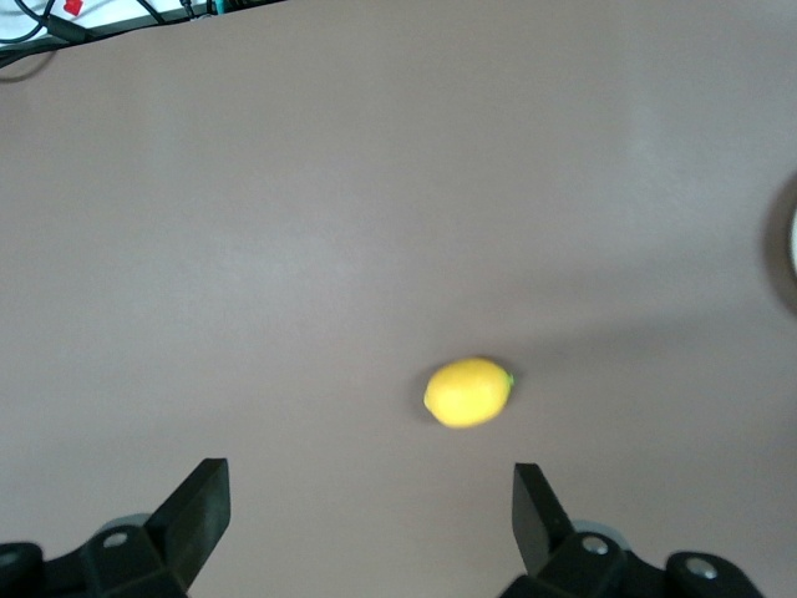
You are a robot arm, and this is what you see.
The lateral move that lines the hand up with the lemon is 7.3cm right.
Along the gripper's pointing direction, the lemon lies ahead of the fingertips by 31.3cm.
